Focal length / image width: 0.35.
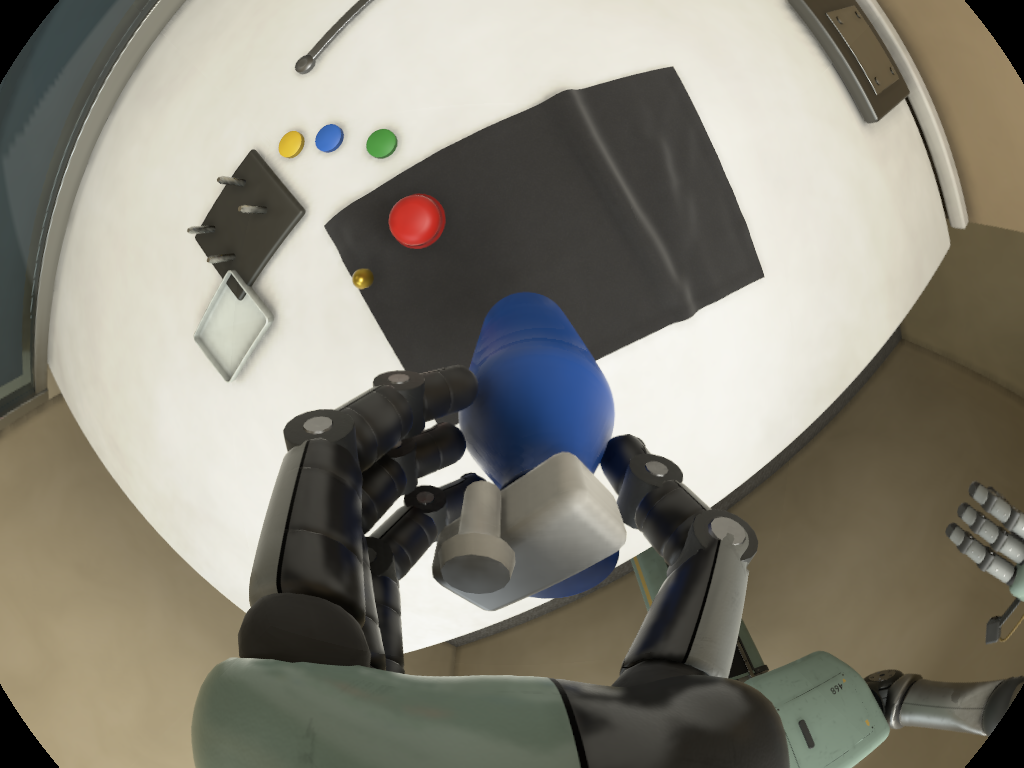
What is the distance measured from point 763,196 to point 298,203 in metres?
0.585

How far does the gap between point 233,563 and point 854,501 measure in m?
2.138

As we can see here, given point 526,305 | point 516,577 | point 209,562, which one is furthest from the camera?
point 209,562

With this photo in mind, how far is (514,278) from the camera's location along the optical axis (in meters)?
0.382

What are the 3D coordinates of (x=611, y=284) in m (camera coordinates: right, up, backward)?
(0.113, 0.113, -0.386)

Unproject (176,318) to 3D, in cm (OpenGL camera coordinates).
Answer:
(-54.1, 10.6, -38.9)

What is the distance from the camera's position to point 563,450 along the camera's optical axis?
4.07 inches

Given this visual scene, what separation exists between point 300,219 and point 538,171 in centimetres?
28.7

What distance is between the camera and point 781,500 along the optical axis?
49.98 inches

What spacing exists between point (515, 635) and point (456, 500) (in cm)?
213.2

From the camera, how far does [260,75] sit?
268 millimetres

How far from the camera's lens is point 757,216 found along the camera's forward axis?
1.152 feet

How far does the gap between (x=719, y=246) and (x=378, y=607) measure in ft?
1.534

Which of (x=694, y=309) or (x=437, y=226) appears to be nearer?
(x=437, y=226)

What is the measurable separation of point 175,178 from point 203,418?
404 millimetres

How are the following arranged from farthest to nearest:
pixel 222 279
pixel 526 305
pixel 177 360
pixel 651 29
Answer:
pixel 177 360 > pixel 222 279 > pixel 651 29 > pixel 526 305

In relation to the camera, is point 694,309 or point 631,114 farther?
point 694,309

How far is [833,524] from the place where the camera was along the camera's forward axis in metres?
0.974

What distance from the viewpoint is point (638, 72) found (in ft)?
0.955

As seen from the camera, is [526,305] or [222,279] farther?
[222,279]

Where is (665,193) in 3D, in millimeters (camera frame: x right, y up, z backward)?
(174, 216, -340)

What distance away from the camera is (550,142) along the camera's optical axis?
0.327 meters

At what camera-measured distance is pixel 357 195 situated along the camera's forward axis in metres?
0.348
